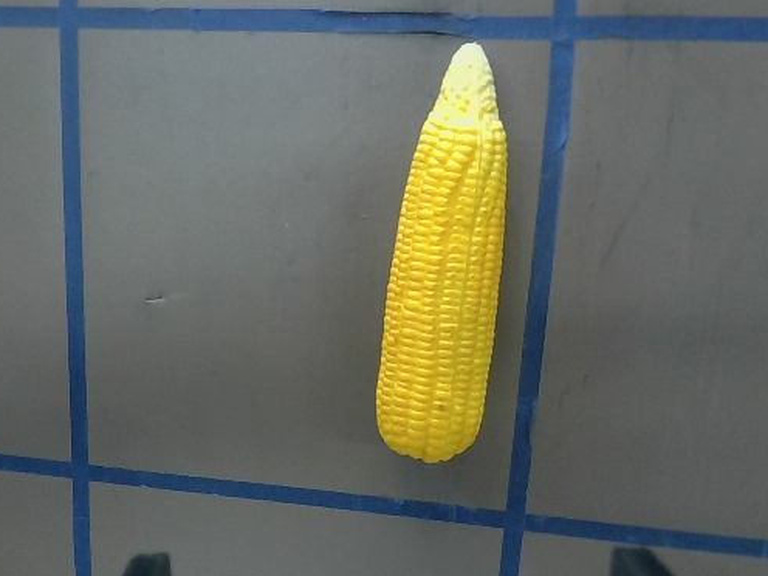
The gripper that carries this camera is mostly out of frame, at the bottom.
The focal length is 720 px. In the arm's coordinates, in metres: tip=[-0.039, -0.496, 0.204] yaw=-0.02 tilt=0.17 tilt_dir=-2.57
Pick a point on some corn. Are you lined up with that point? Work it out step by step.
Corn: pixel (437, 347)
Where the gripper would land: (408, 369)
Offset right in the image ≈ 0.013 m
Offset up in the image ≈ 0.010 m
Image right, in the arm's axes = (cos(yaw), sin(yaw)) = (cos(-0.02), sin(-0.02)) = (1.000, -0.020)
Image up, in the arm's axes = (-sin(yaw), cos(yaw)) = (0.020, 1.000)
Move = offset right * image right + offset up * image up = 0.013 * (1.000, -0.020) + 0.010 * (0.020, 1.000) = (0.013, 0.010) m
Goal = tip + move = (-0.039, -0.496) + (0.013, 0.010) = (-0.026, -0.486) m
Distance to move = sqrt(0.013^2 + 0.010^2) = 0.016 m
Lined up (within 0.02 m)? 0.016 < 0.02, so yes
